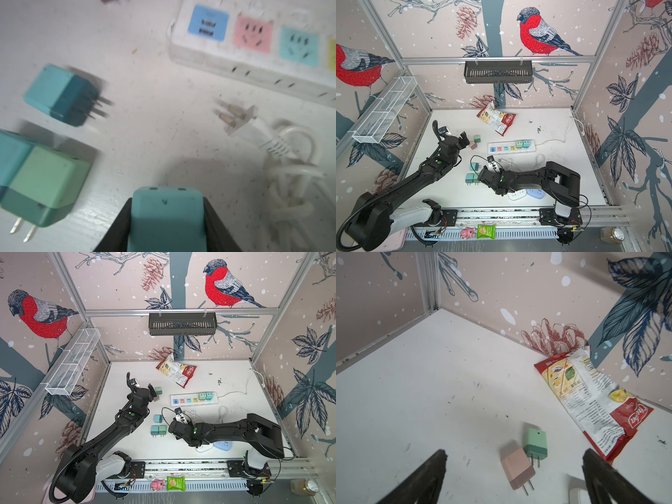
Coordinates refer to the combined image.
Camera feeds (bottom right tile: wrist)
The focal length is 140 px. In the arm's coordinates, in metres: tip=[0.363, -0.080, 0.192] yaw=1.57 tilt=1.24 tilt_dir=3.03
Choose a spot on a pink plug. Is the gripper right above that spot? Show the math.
Pink plug: pixel (518, 466)
Where the gripper would land: (475, 491)
Error right in the picture ≈ 0.060 m
Error up in the picture ≈ 0.029 m
Picture right, in the arm's axes = (cos(yaw), sin(yaw)) = (cos(1.57), sin(1.57)) = (0.001, 1.000)
Picture up, in the arm's axes = (-sin(yaw), cos(yaw)) = (-1.000, 0.001)
Move = error right × picture right + error up × picture up = 0.060 × (0.001, 1.000) + 0.029 × (-1.000, 0.001) = (-0.029, 0.060) m
Goal = tip + move = (0.363, -0.080) + (-0.029, 0.060) = (0.334, -0.020) m
Length of the move = √((-0.029)² + 0.060²) = 0.067 m
Lined up (within 0.02 m)? 0.067 ≥ 0.02, so no
